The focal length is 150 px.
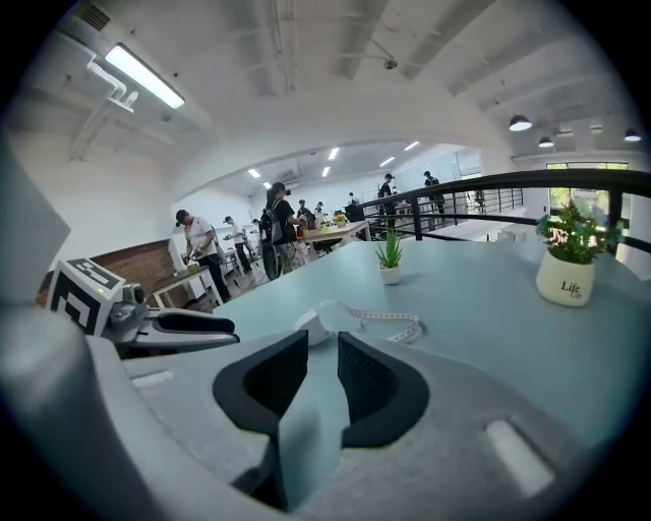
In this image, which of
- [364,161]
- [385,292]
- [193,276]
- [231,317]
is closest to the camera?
[385,292]

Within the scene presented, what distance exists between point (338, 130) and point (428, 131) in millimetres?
2106

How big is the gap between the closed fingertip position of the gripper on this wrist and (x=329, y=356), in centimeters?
15.0

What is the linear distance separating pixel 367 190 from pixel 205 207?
5.276 meters

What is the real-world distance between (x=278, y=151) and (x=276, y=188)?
3.945ft

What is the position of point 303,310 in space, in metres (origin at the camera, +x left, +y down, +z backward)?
(0.044, 0.132, -0.360)

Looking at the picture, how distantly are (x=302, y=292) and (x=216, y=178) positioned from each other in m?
2.991

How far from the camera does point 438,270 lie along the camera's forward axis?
0.354 meters

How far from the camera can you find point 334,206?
5393 mm

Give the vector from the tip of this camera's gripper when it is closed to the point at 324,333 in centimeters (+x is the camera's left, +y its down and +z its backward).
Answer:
(-1.2, 7.8, -13.9)

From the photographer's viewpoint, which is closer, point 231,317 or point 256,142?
point 231,317

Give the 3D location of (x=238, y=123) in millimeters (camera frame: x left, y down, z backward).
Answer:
(1506, -2405, -2054)

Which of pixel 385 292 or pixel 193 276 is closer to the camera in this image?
pixel 385 292

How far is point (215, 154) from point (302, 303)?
10.659ft

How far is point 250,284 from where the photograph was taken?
119.38 inches

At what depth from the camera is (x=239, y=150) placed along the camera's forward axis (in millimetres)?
2195

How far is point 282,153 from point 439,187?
243.8cm

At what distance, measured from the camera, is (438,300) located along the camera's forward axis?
0.832ft

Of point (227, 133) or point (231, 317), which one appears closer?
point (231, 317)

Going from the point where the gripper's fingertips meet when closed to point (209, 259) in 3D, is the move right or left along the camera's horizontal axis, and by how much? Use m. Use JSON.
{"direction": "left", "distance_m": 1.816}

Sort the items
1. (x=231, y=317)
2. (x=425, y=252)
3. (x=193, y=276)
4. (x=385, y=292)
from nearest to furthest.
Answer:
(x=385, y=292)
(x=231, y=317)
(x=425, y=252)
(x=193, y=276)

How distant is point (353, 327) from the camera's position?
26.4 centimetres

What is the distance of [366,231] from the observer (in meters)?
2.153

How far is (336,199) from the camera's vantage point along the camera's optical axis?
5.356m

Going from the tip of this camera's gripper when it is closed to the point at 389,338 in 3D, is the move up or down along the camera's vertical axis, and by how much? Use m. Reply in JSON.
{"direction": "down", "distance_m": 0.076}

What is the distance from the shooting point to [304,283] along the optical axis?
0.522 metres

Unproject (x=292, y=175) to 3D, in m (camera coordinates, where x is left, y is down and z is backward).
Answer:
(1.024, -2.825, -4.957)
